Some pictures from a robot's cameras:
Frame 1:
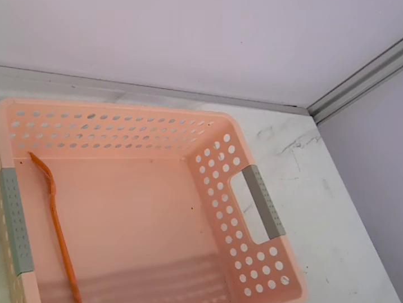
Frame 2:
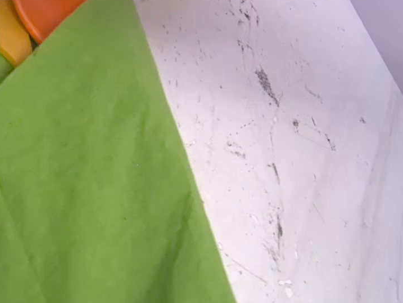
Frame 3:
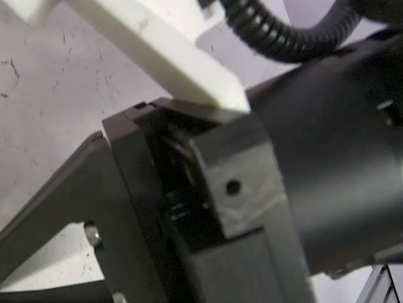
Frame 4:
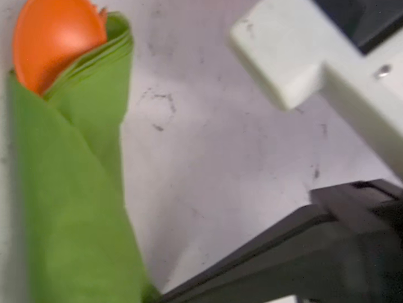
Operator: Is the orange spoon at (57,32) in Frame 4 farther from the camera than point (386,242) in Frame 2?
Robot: Nope
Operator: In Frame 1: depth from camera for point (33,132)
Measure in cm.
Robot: 34.3
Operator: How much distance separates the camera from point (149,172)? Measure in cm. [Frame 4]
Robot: 18.4
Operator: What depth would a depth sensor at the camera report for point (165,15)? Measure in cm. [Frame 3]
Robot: 11.4
